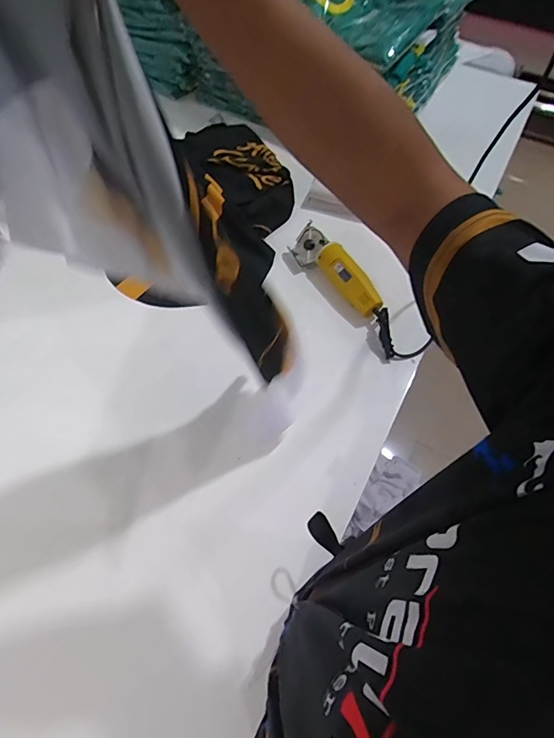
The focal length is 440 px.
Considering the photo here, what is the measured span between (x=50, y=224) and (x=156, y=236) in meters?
0.097

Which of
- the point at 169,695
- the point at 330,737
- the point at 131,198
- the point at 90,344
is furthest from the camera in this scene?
the point at 90,344

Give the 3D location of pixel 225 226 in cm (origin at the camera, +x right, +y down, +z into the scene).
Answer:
(-11.5, -32.1, 99.5)

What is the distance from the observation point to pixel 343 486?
0.706m

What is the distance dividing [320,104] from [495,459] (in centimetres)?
26.4

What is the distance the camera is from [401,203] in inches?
13.46

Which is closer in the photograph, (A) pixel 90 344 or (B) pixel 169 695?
(B) pixel 169 695

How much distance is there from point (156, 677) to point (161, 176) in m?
0.609

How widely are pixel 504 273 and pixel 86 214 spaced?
36.1 cm

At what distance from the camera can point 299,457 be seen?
2.339 ft

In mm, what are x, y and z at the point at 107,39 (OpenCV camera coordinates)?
(-122, -237, 317)

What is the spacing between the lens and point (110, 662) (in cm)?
57.7

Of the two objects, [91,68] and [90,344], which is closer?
[91,68]

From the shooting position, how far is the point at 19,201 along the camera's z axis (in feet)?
1.214

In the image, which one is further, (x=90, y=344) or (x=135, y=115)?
(x=90, y=344)

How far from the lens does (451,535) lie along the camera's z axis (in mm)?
282

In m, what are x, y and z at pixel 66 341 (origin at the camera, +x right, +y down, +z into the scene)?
(-0.389, -0.052, 0.817)

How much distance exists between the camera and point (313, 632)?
36.6 cm

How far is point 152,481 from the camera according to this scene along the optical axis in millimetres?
718

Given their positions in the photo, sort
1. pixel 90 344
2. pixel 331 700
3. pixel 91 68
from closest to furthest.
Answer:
pixel 331 700 → pixel 91 68 → pixel 90 344

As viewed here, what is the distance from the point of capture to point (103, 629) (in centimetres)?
58.6

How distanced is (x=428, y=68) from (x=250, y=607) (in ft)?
4.360

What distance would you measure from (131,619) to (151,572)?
61mm
